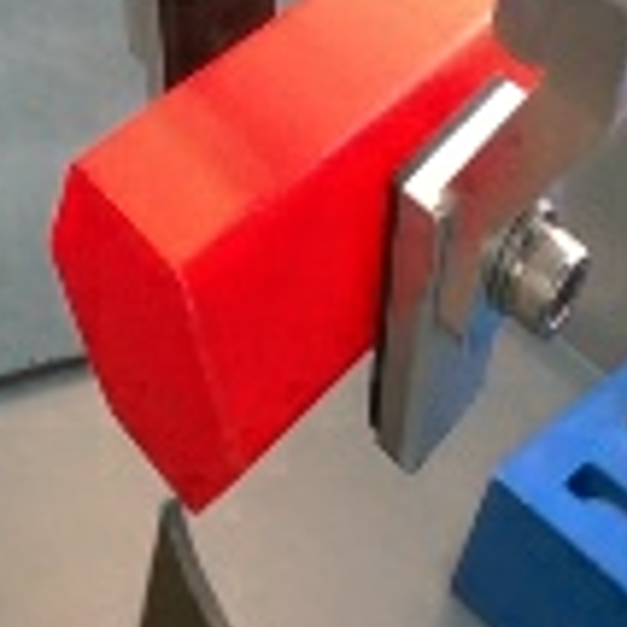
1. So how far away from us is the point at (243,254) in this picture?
Roughly 0.106 m.
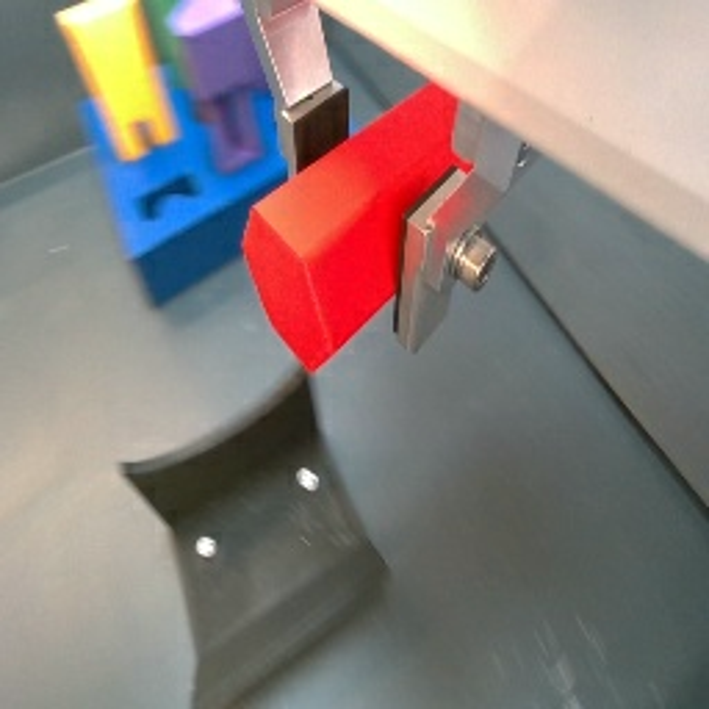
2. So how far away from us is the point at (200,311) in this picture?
Roughly 0.397 m.
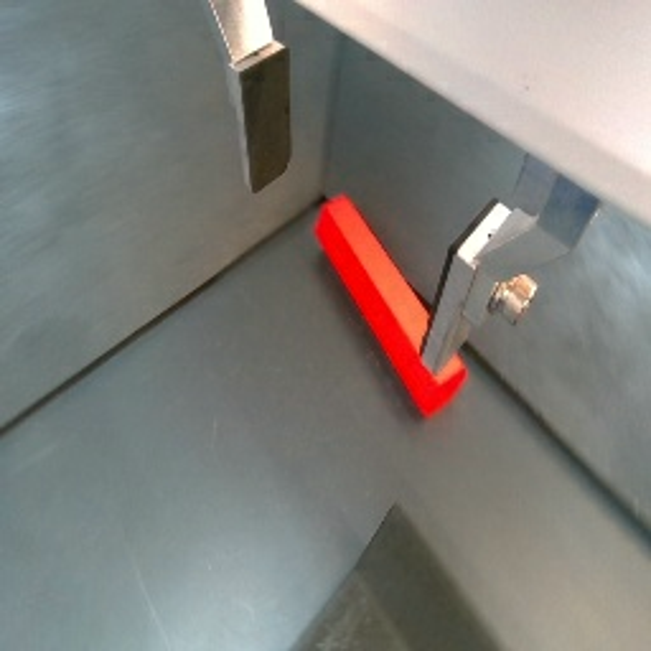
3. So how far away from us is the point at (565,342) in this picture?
Roughly 0.267 m.
